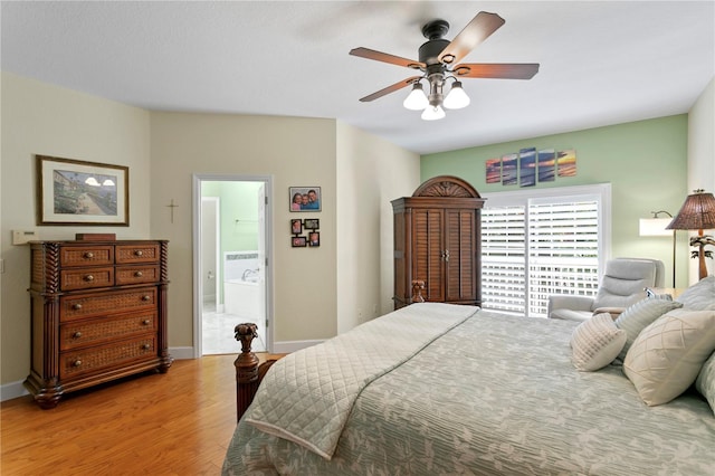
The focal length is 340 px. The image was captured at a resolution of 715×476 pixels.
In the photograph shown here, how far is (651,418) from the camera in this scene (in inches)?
41.9

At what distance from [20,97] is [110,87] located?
0.63 m

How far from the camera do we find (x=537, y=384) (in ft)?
4.31

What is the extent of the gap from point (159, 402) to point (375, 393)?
226 cm

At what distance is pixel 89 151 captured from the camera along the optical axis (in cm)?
319

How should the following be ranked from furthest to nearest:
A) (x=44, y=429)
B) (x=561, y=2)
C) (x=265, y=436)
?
(x=44, y=429), (x=561, y=2), (x=265, y=436)

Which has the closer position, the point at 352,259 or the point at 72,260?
the point at 72,260

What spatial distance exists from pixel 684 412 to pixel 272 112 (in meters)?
3.75

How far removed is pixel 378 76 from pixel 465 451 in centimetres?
267

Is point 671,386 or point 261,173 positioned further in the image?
point 261,173

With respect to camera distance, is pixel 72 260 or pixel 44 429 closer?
pixel 44 429

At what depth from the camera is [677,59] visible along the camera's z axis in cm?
258

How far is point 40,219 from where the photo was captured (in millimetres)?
2900

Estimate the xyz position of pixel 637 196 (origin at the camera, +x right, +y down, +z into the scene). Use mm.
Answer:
(3202, -479, 3924)

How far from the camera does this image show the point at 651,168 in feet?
12.6

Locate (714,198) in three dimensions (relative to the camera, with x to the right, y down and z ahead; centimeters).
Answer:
(246, -27, 236)

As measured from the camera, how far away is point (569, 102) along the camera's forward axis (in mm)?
3391

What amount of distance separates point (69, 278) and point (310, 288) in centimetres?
211

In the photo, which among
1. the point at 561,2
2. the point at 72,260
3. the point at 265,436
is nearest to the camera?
the point at 265,436

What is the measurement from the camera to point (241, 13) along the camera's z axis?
2018 millimetres

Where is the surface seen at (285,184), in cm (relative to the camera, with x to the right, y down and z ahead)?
(-80, -59, 382)

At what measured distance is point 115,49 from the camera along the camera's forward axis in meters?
2.39

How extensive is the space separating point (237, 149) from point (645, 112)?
14.4 ft
